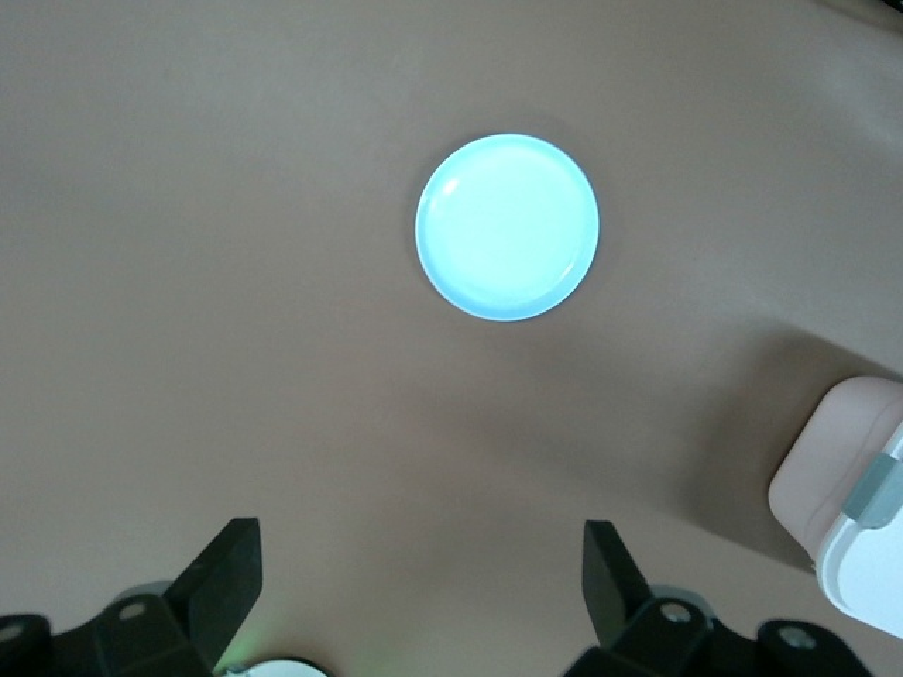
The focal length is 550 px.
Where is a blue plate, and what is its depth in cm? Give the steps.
Pixel: (508, 224)
Edges: (507, 134), (507, 320)
Apparent size = 320 - 134 = 186 px
Real size: about 18.7 cm
Distance = focal length * real size / apparent size = 550 * 18.7 / 186 = 55.3 cm
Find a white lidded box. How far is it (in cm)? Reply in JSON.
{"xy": [847, 509], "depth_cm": 48.8}
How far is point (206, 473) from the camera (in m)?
0.628
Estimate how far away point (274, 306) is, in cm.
58.7
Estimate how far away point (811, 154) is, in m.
0.557
